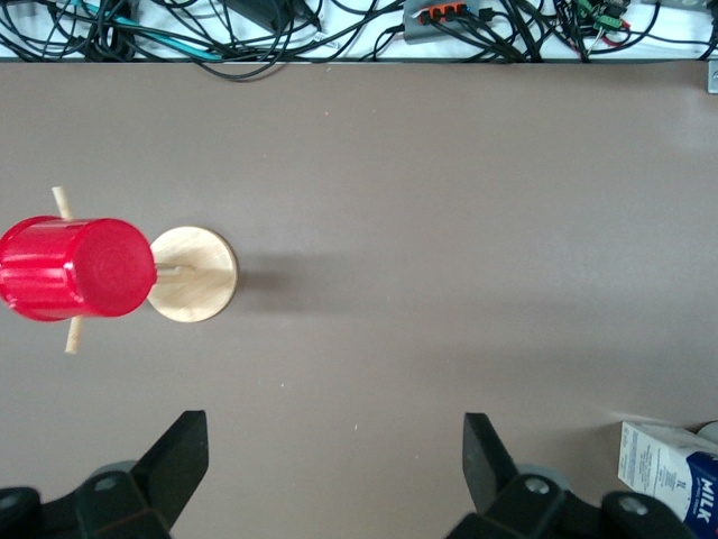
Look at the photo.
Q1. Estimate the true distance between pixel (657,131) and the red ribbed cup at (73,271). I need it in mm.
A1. 641 millimetres

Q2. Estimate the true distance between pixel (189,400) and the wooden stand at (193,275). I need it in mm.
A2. 164 millimetres

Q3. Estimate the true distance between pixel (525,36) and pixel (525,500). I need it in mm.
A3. 599 millimetres

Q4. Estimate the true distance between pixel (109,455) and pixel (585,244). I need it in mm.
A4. 678 millimetres

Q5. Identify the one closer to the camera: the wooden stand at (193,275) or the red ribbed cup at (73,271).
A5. the red ribbed cup

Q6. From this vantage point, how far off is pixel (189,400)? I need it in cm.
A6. 56.8 centimetres

